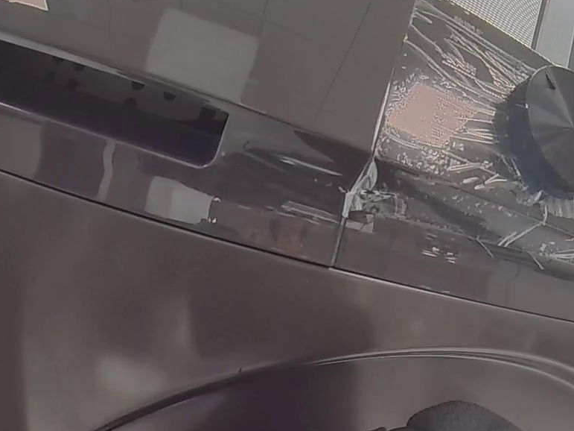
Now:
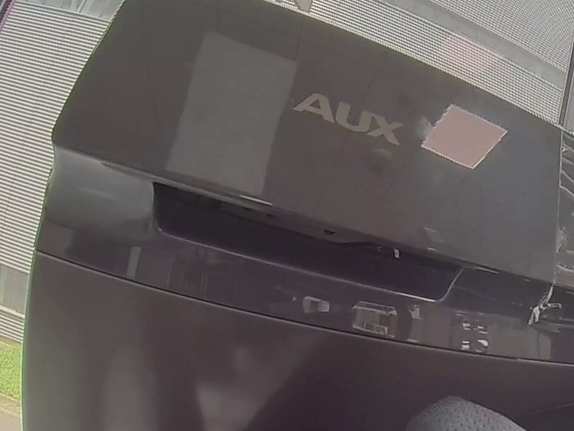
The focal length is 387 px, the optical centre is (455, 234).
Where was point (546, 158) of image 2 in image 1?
[388, 8]
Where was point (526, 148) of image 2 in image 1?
out of view
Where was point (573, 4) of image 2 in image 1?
out of view
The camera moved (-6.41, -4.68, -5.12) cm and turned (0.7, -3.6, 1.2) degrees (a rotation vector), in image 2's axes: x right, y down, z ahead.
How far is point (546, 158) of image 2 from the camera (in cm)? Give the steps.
Same point in image 1: (388, 8)
Lens distortion: too large to triangulate
Depth by eye ~ 18.8 cm
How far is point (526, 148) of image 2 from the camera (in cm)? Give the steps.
Same point in image 1: out of view, so can't triangulate
Depth by eye ~ 18.3 cm
